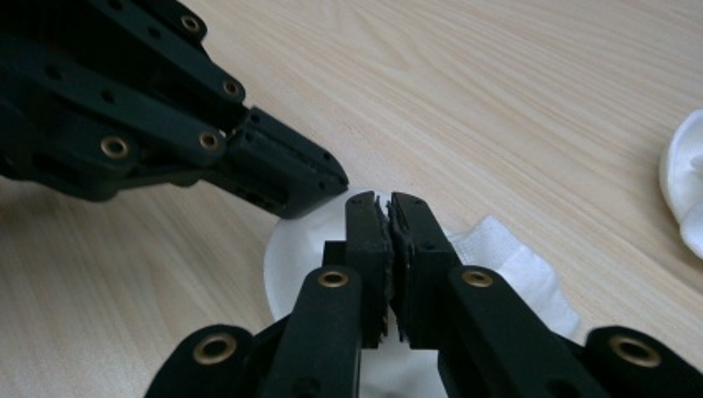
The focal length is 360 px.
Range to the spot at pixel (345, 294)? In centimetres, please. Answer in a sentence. In camera coordinates, the spot at pixel (345, 294) has a depth of 6.4 cm.
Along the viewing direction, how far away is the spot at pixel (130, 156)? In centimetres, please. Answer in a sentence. From the viewpoint of this photo, the spot at pixel (130, 156) is 8.0 cm away.
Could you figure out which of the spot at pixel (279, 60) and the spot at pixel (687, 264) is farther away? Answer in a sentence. Comparing how far the spot at pixel (279, 60) and the spot at pixel (687, 264) are from the camera, the farther is the spot at pixel (279, 60).
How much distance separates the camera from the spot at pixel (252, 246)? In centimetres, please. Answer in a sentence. The spot at pixel (252, 246) appears at a camera distance of 15.3 cm.
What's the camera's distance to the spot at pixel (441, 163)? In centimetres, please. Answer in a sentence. From the viewpoint of this photo, the spot at pixel (441, 163) is 17.8 cm away.
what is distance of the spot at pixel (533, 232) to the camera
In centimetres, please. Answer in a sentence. From the lens, the spot at pixel (533, 232) is about 15.8 cm away.
